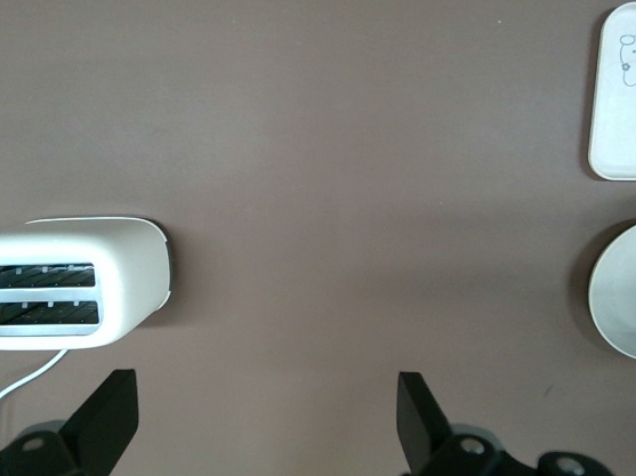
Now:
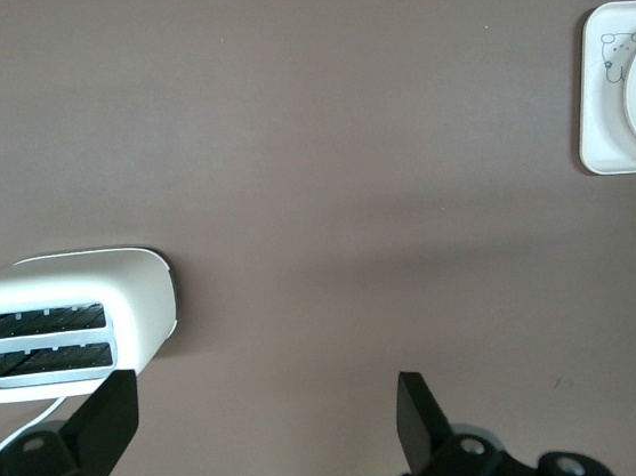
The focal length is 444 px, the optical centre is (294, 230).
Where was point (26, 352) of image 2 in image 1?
[23, 305]
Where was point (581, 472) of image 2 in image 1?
on the gripper
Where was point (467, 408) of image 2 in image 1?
[452, 406]
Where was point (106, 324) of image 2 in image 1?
[95, 284]
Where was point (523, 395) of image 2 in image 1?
[511, 399]
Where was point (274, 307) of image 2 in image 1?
[266, 287]
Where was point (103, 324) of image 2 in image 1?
[92, 284]
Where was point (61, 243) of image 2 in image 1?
[67, 208]
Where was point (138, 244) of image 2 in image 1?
[139, 215]
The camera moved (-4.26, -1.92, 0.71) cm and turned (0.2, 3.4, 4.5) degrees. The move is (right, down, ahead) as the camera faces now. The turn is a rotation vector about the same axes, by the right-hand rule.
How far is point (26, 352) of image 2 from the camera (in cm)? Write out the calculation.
In image 1: (23, 305)
Lens distortion: small
Without the rotation = (23, 305) rotated by (-0.2, -3.4, -4.5) degrees = (-8, 332)
Shift in x = -8 − 26 = -34 px
Pixels from centre = -8 − 294 = -302 px
Depth = (focal length × move right − pixels from centre × move ahead) / shift = (444 × (-4.26) − (-302) × 0.71) / (-34) = (-1891.44 − (-214.42)) / (-34) = -1677.02 / (-34) = 49.3 cm
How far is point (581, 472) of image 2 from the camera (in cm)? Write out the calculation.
In image 1: it moves with the camera, so can't triangulate
Estimated depth ≈ 9.3 cm
